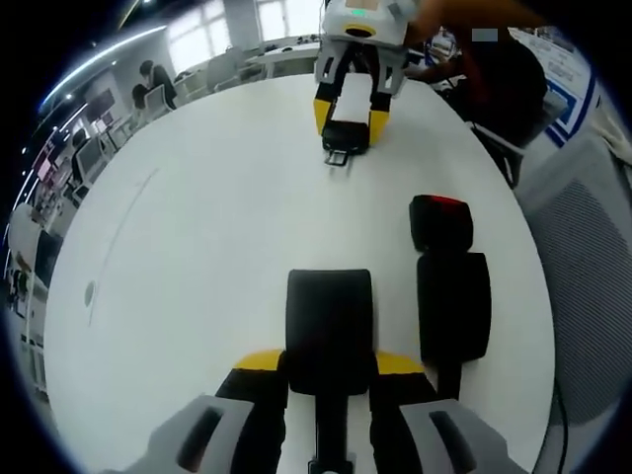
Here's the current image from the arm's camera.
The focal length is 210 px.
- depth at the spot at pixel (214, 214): 18.8 cm
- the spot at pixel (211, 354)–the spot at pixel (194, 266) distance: 8.0 cm
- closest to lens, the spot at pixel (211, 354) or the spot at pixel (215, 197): the spot at pixel (211, 354)
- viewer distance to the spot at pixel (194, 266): 16.1 cm
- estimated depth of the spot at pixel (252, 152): 23.8 cm
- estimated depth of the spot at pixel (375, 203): 18.2 cm
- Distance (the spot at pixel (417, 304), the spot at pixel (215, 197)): 21.8 cm
